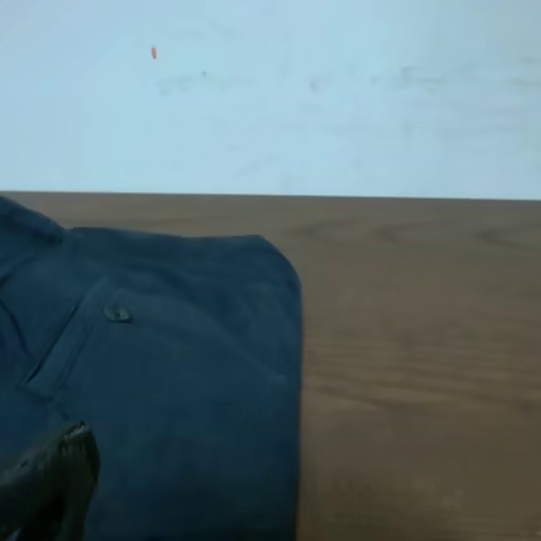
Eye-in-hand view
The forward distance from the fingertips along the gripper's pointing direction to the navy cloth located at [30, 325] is 13.8 cm.
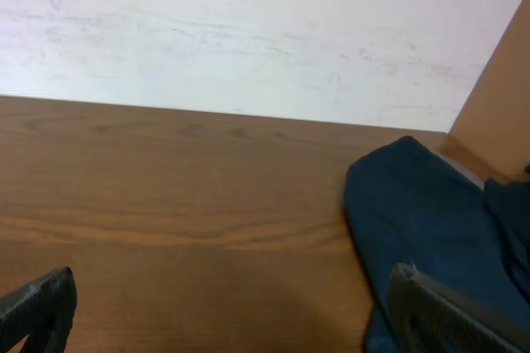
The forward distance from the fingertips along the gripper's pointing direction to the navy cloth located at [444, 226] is 19.7 cm.
